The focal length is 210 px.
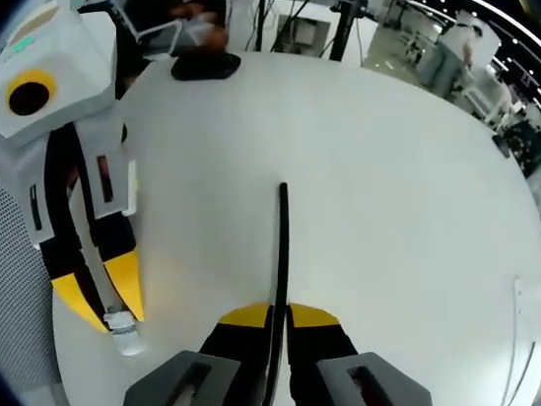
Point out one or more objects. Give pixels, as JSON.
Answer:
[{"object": "cable gland", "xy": [123, 335]}]

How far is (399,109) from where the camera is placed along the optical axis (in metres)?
0.260

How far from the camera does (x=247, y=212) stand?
0.151m

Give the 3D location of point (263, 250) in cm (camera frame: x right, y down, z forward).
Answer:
(-0.5, 3.2, 13.9)

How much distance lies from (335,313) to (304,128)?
0.171 m

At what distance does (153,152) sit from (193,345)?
0.543ft

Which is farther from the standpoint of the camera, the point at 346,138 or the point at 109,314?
the point at 346,138

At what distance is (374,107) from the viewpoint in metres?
0.246

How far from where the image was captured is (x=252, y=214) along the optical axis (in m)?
0.151

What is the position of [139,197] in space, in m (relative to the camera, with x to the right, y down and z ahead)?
(-0.108, -0.005, 0.147)

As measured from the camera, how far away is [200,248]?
0.442ft

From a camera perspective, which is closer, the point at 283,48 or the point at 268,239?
the point at 268,239

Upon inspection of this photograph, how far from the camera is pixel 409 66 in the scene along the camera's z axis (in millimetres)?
2496

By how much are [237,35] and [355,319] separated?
5.174 ft

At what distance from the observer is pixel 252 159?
17.6cm

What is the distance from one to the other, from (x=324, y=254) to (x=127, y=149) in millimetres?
207

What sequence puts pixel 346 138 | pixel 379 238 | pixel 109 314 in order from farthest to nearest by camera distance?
pixel 346 138 → pixel 379 238 → pixel 109 314

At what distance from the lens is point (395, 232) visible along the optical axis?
15.6 cm
